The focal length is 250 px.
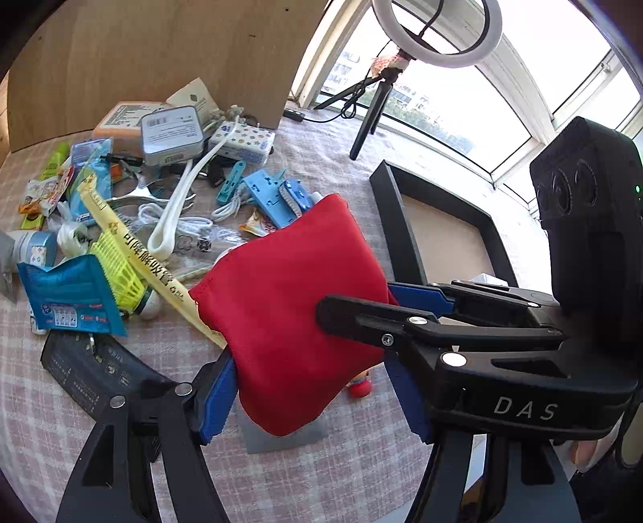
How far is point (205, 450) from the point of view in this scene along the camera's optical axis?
14.8 centimetres

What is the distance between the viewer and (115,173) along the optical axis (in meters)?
0.198

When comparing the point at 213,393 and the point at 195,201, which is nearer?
the point at 213,393

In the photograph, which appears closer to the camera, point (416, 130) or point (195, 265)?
point (195, 265)

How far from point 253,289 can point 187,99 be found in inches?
11.72

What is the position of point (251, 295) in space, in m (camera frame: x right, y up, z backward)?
(-0.030, -0.010, -0.108)

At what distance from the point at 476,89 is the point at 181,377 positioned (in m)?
0.881

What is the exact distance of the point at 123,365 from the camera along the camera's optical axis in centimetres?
14.0

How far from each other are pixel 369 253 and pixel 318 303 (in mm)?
41

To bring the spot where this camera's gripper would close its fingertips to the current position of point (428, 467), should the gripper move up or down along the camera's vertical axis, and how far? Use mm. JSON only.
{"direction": "down", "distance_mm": 17}

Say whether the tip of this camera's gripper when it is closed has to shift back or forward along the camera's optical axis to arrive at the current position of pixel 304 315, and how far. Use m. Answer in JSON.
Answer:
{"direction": "back", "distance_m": 0.021}

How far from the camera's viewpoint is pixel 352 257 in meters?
0.124

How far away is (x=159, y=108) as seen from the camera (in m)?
0.220

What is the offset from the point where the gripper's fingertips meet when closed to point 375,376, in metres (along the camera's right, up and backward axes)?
(0.061, -0.075, -0.110)

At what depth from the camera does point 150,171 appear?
20.4 centimetres

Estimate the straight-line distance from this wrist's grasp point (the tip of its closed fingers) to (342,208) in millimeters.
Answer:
74

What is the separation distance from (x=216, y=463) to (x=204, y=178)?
29.9 centimetres

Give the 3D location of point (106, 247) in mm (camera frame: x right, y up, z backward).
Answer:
(-157, 19, -132)

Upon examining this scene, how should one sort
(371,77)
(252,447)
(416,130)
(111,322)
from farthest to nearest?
1. (416,130)
2. (371,77)
3. (252,447)
4. (111,322)

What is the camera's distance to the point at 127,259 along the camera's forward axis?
0.521 feet

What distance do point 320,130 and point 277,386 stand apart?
0.445 m

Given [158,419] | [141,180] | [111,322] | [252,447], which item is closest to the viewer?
[158,419]

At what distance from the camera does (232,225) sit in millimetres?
247

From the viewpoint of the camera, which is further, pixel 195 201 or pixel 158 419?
pixel 195 201

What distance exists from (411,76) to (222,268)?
2.097ft

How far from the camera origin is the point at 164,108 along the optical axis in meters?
0.223

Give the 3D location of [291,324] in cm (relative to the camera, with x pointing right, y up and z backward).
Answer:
(-1.2, -2.2, -10.6)
